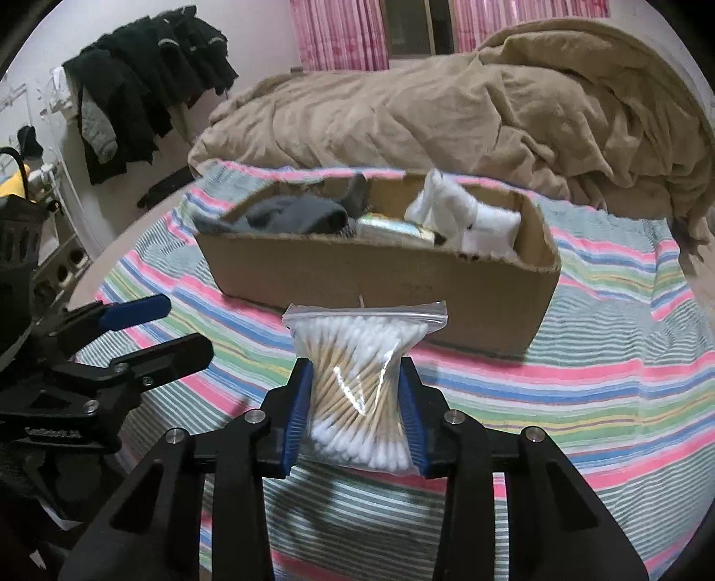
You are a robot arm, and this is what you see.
If you measured from the camera, would point (x=509, y=413) or point (x=169, y=272) be closer?
Answer:
Going with point (x=509, y=413).
Checking: how far is the cardboard box at (x=380, y=286) from my camera right now in centimeters?
Answer:
15.5cm, roughly.
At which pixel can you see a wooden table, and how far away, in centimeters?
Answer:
This photo doesn't show any wooden table.
